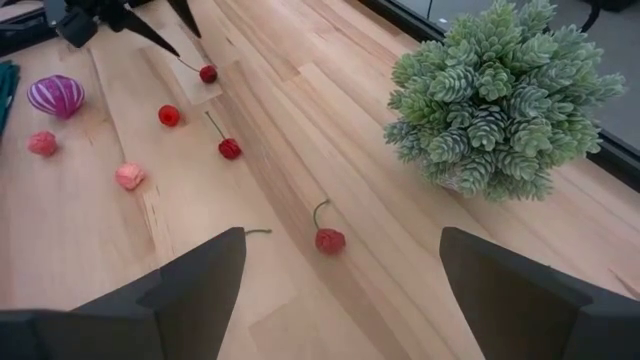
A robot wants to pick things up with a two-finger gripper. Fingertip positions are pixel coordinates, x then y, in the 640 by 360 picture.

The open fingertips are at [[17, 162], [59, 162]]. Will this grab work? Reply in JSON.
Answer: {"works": false, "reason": "misses"}

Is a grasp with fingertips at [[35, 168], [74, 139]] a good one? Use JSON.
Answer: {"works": false, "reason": "slips"}

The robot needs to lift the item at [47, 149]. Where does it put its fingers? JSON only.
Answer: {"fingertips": [[28, 161], [66, 133]]}

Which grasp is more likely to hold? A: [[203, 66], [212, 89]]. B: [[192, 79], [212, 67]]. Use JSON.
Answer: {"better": "A", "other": "slips"}

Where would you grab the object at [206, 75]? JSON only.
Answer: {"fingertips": [[199, 84], [218, 70]]}

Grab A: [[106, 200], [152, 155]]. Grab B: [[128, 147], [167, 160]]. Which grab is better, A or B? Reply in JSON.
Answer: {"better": "A", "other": "misses"}

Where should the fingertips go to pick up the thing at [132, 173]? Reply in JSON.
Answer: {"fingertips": [[112, 174], [153, 186]]}

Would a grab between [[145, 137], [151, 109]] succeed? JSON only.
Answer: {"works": false, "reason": "misses"}

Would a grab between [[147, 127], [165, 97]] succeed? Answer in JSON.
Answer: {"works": false, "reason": "misses"}

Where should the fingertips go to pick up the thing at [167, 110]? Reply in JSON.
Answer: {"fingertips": [[155, 128], [188, 110]]}

